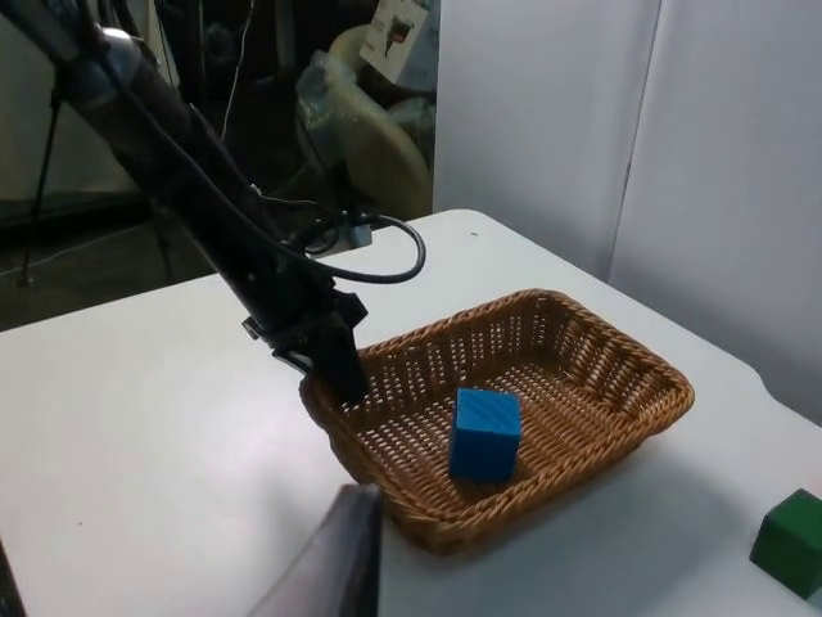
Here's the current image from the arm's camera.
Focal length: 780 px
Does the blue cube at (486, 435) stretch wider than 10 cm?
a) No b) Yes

a)

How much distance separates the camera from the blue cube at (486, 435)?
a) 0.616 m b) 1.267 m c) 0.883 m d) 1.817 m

a)

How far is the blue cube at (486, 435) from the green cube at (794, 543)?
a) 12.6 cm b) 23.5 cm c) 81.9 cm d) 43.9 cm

b)

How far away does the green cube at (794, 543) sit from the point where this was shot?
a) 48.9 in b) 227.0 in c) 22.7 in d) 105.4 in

c)

